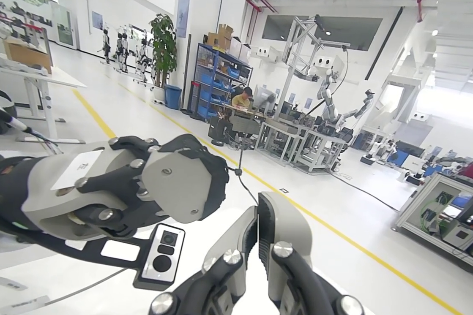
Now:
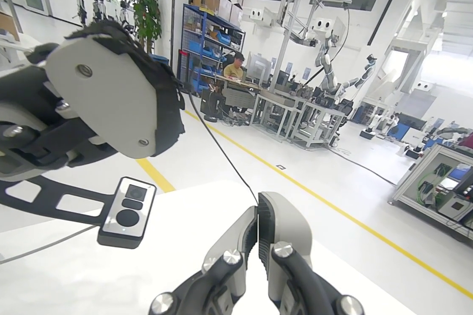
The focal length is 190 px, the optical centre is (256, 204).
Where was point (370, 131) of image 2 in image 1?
[371, 157]
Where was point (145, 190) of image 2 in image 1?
[176, 235]
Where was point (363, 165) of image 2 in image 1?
[364, 190]
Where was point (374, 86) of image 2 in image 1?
[373, 116]
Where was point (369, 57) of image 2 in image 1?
[367, 92]
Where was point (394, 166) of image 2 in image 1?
[395, 192]
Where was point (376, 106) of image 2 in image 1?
[375, 134]
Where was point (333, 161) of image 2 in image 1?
[335, 186]
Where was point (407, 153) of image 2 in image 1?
[407, 179]
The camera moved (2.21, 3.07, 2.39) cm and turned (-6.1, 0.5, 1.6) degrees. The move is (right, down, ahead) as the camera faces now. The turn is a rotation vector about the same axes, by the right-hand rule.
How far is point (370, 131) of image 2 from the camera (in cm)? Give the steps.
Match in image 1: (371, 157)
Lens distortion: small
Corrected for the turn = (371, 157) rotated by (6.1, -0.5, -1.6) degrees = (371, 132)
Parallax in x = 371 - 370 = 1 px, too small to triangulate
Depth by eye ≈ 604.6 cm
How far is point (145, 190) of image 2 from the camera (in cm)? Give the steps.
Match in image 1: (176, 235)
Lens distortion: small
Corrected for the turn = (176, 235) rotated by (6.1, -0.5, -1.6) degrees = (176, 217)
Parallax in x = 176 - 145 = 31 px
Pixels from centre = 176 - 256 = -80 px
Depth = (focal length × move right - pixels from centre × move ahead) / parallax = (190 × 2.21 - (-80) × 2.39) / 31 = (419.9 - (-191.2)) / 31 = 611.1 / 31 = 19.7 cm
